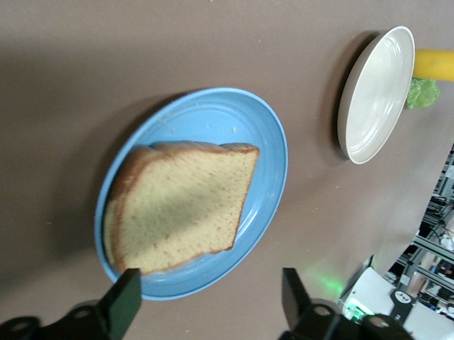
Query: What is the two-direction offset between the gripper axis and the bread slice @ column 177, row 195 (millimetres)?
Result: 30 millimetres to the left, then 40 millimetres up
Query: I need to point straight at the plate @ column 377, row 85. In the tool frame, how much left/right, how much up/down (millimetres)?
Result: 238 millimetres to the right, then 174 millimetres up
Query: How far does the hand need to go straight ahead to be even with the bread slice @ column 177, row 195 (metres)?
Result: 0.054 metres
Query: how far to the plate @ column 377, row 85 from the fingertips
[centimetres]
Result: 40.2 centimetres
